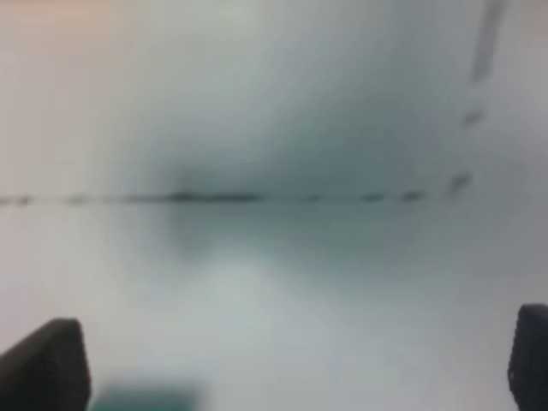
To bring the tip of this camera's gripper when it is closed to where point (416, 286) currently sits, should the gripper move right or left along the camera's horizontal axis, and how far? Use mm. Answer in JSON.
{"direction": "right", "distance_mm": 42}

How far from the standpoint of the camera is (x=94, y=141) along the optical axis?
0.159 metres

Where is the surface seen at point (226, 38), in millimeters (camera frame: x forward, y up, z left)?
(154, 49, 15)

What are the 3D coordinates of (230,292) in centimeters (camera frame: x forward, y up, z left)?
(16.8, -2.8, 1.5)

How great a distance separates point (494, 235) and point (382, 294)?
0.128 ft

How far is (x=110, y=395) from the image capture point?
17.6 cm

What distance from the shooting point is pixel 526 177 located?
0.160 meters

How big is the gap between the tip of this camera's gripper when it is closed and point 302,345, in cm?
5.4

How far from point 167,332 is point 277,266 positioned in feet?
0.140

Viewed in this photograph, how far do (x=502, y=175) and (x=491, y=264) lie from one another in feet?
0.092

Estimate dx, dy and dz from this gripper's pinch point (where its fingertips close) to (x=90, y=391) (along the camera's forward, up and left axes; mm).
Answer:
(3, -13, 46)

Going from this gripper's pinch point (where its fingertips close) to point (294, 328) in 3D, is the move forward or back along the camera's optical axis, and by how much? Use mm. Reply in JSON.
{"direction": "forward", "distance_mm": 50}

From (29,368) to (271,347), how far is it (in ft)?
0.294

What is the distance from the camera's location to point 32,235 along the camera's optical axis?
0.166 meters

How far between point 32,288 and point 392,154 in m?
0.121

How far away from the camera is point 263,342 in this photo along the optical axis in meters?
0.172

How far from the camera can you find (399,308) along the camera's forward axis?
0.169m

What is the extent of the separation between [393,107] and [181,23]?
0.221 feet

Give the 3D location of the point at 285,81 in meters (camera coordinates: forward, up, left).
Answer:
(0.155, 0.037, -0.003)

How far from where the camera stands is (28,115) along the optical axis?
6.21 inches

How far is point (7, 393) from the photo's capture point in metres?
0.088

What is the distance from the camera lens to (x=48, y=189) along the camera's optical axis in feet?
0.533
